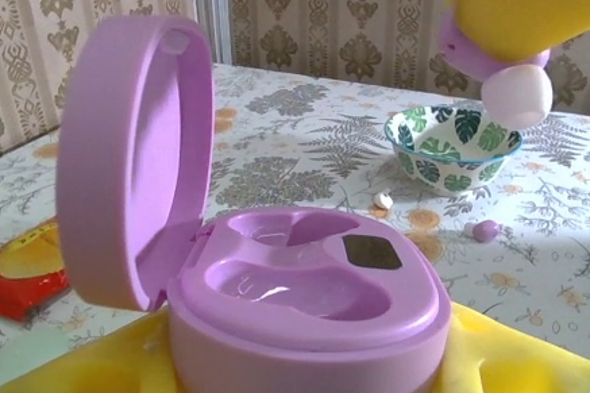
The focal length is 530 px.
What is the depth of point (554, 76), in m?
0.701
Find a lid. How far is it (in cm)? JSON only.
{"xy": [158, 185], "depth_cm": 9.1}
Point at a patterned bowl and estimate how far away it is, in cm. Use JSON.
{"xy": [438, 158], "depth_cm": 44.0}
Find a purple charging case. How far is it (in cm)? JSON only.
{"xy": [354, 345], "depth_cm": 5.9}
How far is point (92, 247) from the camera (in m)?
0.062
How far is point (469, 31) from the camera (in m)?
0.096
